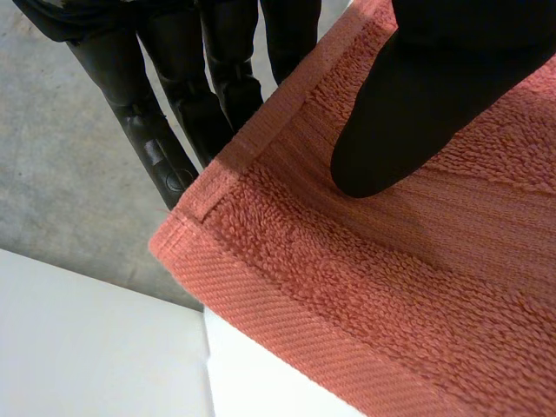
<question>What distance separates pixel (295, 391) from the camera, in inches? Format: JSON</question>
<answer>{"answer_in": 10.7}</answer>
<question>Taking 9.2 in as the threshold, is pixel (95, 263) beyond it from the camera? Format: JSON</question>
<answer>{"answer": true}</answer>
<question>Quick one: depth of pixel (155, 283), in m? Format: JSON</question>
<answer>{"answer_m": 0.611}</answer>
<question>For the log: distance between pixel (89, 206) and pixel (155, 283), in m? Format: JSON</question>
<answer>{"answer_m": 0.173}</answer>
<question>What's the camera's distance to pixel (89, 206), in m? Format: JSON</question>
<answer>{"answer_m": 0.551}</answer>
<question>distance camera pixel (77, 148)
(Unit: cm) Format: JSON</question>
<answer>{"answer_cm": 52.8}</answer>
